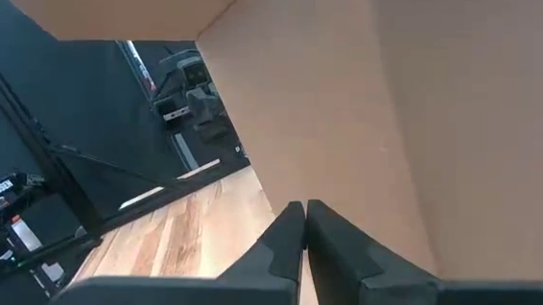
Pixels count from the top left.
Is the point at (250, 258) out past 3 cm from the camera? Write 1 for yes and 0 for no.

1

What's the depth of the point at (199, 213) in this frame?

The camera is separated from the point at (199, 213) by 63.5 cm.

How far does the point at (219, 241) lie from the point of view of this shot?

Looking through the camera, the point at (219, 241) is about 49.8 cm away.

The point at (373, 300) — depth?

Along the camera's viewing axis, the point at (373, 300) is 5.1 cm out.

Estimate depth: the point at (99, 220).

From where the picture was taken, the point at (99, 220) is about 79.5 cm away.

